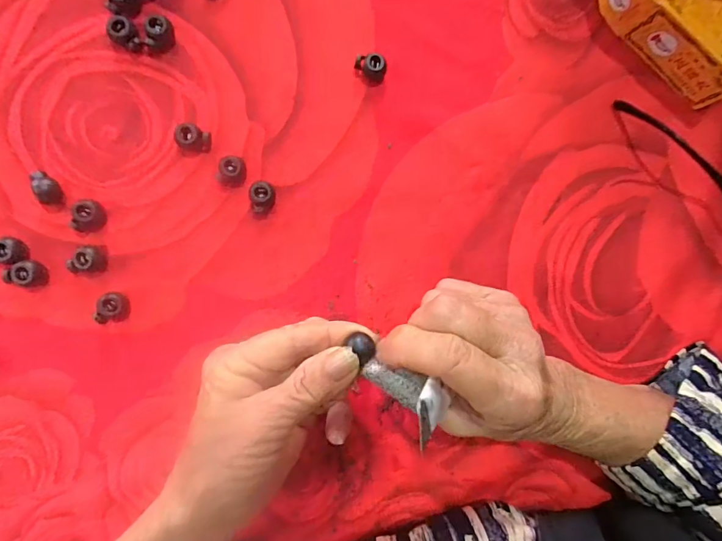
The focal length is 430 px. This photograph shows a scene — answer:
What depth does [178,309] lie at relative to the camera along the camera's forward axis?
270 mm

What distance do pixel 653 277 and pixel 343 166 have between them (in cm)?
23.0

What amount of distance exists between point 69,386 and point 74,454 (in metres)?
0.041

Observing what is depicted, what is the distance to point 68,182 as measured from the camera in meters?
0.264

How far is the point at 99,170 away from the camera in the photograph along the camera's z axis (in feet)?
0.874

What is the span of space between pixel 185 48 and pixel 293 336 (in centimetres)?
19.0

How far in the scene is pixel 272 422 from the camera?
197 millimetres

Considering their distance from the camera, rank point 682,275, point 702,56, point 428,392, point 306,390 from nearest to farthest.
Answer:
point 428,392
point 306,390
point 702,56
point 682,275

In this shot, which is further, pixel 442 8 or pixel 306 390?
pixel 442 8

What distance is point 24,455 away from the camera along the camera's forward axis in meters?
0.263

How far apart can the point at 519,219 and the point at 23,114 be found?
30.6 cm

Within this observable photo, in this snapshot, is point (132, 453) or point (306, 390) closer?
point (306, 390)

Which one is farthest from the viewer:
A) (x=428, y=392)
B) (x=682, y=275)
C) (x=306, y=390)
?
(x=682, y=275)

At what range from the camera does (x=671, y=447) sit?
230 mm

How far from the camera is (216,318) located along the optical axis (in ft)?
0.896

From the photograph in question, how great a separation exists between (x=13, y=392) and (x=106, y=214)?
11.6 cm

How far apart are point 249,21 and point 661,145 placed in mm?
292

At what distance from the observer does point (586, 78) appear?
28.5 cm

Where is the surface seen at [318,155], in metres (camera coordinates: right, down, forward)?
(-0.026, -0.073, 0.276)

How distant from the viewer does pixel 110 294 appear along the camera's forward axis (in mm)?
262

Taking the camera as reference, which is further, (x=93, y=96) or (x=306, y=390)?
(x=93, y=96)

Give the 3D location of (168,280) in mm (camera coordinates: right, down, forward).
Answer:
(-117, 7, 271)

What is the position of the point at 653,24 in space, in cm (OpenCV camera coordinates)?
(18.6, -15.6, 26.0)
